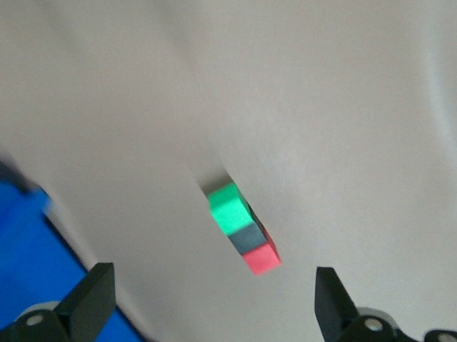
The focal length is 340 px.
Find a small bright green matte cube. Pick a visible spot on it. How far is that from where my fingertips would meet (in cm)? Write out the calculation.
Where the fingertips would meet: at (215, 287), depth ≈ 16.4 cm
Small bright green matte cube: at (229, 207), depth ≈ 35.5 cm
Forward = object depth - fingertip depth = 35.5 - 16.4 = 19.1 cm
Right of the fingertips ≈ 0.3 cm
Down from the fingertips ≈ -1.1 cm
Distance = √(forward² + right² + down²) = √(19.1² + 0.3² + (-1.1)²) = 19.1 cm
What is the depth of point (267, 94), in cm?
34.5
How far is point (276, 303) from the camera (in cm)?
44.4
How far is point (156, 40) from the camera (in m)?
0.318
